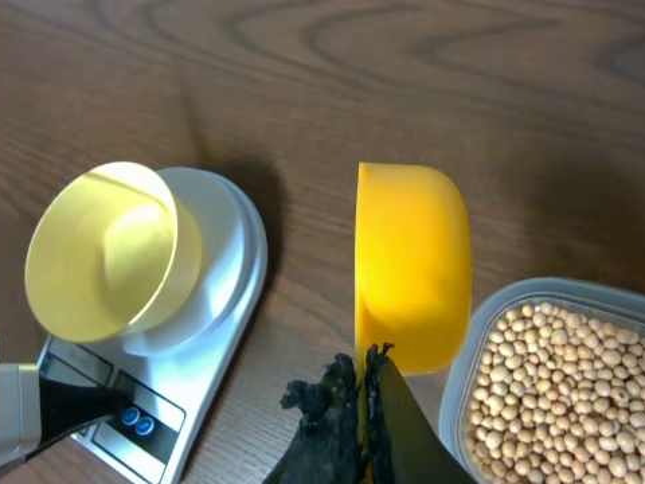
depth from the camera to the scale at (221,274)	0.302 m.
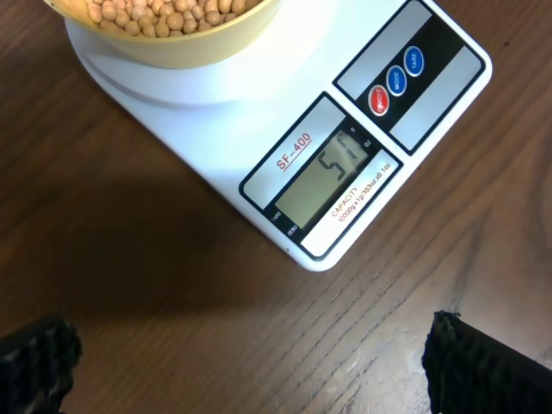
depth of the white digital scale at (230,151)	0.178 m.
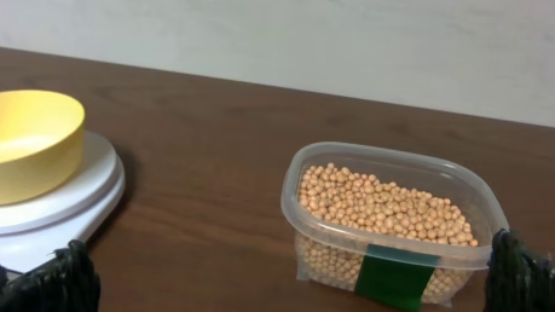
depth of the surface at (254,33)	0.580 m.
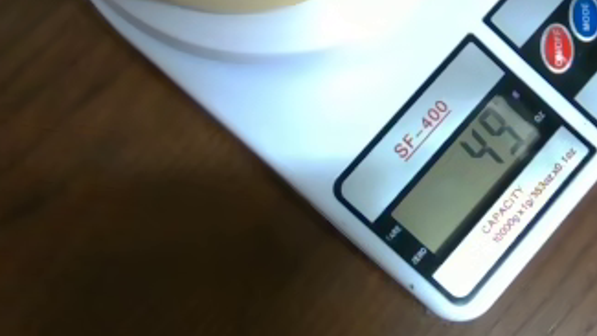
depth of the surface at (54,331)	0.190 m.
